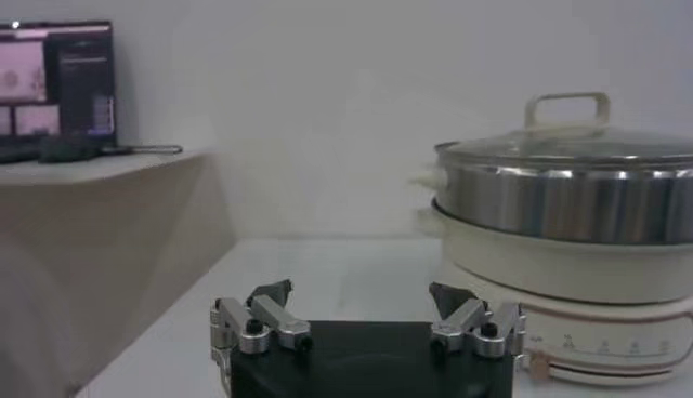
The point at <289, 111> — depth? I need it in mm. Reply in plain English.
The point at <289, 111> has a depth from the camera of 748 millimeters.
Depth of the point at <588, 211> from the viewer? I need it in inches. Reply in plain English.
From the viewpoint of this photo, the point at <588, 211> is 11.7 inches away.
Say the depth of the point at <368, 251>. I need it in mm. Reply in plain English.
The estimated depth of the point at <368, 251> from the camera is 696 millimeters.
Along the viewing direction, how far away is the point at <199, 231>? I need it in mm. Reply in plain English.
The point at <199, 231> is at a depth of 819 millimeters.
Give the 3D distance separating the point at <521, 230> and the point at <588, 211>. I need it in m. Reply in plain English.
The straight-line distance between the point at <521, 230> and the point at <588, 211> is 0.057 meters.
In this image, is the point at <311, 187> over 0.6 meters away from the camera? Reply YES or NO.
YES
